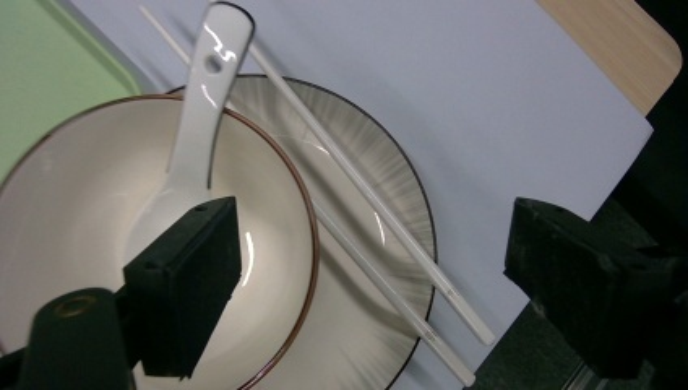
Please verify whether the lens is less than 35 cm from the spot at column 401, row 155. yes
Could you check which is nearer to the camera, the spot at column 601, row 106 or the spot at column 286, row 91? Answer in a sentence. Comparing the spot at column 601, row 106 with the spot at column 286, row 91, the nearer to the camera is the spot at column 286, row 91.
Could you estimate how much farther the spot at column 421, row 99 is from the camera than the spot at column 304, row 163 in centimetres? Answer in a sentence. The spot at column 421, row 99 is more remote from the camera than the spot at column 304, row 163 by 3.1 cm.
